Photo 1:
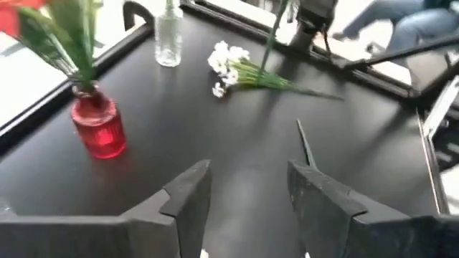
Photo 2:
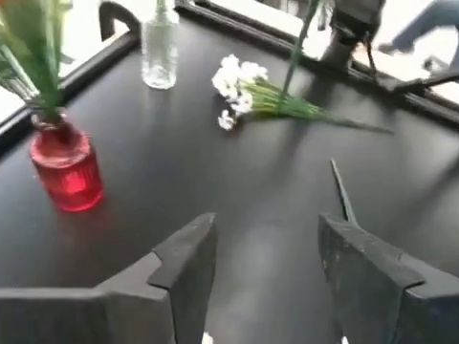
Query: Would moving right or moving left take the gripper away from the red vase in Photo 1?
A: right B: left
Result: A
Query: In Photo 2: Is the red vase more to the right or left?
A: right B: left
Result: B
